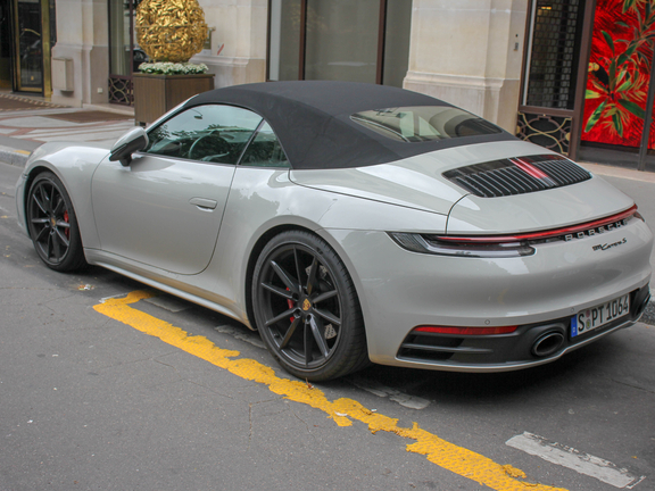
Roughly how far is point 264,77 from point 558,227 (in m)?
11.3

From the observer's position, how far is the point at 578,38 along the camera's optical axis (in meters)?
9.85

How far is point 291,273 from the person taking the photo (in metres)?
3.60

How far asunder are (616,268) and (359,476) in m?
1.53

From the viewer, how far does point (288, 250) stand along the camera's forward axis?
139 inches

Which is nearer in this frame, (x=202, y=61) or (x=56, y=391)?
(x=56, y=391)

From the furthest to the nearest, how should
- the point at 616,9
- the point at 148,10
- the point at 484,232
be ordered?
the point at 148,10 > the point at 616,9 > the point at 484,232

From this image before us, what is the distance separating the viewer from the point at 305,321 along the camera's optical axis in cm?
349

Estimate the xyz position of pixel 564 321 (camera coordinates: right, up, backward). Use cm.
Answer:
(103, -33, -312)

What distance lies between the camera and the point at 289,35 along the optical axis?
1355 centimetres

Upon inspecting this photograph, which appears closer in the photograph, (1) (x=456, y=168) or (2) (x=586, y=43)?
(1) (x=456, y=168)

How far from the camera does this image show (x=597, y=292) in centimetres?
321

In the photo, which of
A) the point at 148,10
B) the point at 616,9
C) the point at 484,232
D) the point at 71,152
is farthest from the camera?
the point at 148,10

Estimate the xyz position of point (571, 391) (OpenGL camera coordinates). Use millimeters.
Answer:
(1190, -713, -3504)

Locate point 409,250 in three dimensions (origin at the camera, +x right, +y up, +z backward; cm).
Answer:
(35, -2, -305)

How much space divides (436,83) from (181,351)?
761 cm

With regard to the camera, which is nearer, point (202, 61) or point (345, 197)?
point (345, 197)

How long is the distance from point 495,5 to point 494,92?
1.18 meters

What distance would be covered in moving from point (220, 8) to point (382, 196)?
1139cm

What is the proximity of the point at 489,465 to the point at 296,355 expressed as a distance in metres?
1.16

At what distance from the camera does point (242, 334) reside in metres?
4.24

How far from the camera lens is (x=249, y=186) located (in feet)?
12.3

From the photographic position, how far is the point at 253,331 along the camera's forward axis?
170 inches
